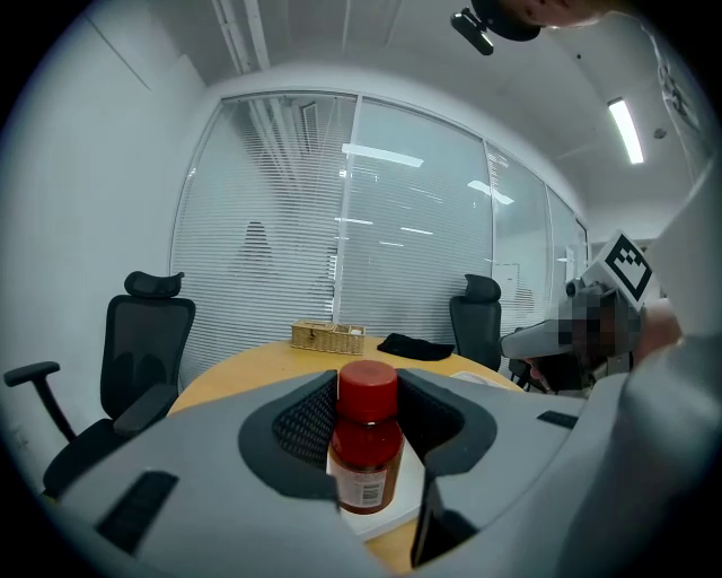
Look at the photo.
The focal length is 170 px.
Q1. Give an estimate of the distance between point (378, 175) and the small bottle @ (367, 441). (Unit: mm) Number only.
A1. 1108

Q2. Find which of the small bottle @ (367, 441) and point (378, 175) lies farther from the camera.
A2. point (378, 175)

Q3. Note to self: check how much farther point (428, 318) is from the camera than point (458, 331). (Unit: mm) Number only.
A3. 144

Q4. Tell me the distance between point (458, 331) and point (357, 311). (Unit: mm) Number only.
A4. 564

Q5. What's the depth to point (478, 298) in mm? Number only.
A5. 912

